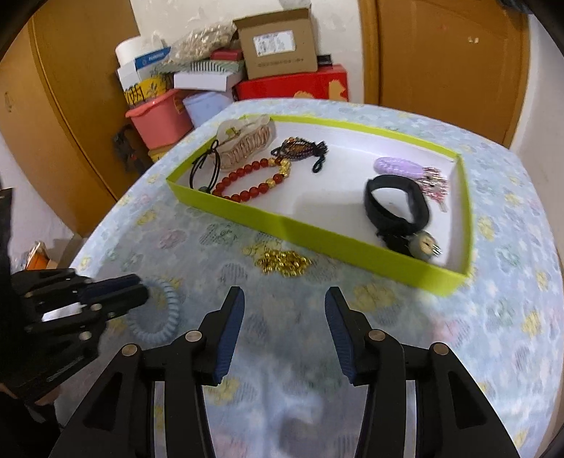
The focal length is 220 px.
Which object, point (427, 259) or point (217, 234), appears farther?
point (217, 234)

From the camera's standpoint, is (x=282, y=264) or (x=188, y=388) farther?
(x=282, y=264)

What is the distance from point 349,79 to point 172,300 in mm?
965

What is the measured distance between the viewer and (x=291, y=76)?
63.2 cm

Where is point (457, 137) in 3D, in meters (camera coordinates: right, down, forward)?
(0.270, -0.146, 0.244)

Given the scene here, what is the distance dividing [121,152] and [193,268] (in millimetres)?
808

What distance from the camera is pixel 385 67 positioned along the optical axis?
632 millimetres

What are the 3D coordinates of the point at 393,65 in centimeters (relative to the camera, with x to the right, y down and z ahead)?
(43.1, -64.2, 61.6)

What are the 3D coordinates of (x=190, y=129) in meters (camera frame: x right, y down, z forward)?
(-0.377, -0.414, 0.807)

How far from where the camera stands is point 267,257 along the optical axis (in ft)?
0.56

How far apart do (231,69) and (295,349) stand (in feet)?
2.56

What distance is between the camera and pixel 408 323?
0.389ft

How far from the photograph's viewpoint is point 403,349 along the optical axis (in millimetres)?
64

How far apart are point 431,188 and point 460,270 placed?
0.10 m

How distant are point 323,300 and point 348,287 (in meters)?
0.02

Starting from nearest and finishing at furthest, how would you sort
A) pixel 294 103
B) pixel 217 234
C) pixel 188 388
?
pixel 188 388, pixel 217 234, pixel 294 103

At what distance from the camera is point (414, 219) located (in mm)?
156

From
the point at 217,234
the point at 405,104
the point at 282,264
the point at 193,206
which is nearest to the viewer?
the point at 282,264

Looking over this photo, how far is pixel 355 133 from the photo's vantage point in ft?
0.74

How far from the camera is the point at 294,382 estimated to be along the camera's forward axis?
11.0 centimetres

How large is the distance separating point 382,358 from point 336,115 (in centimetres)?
33.3

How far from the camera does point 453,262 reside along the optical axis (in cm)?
12.8

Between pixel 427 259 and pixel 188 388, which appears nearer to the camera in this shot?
pixel 188 388
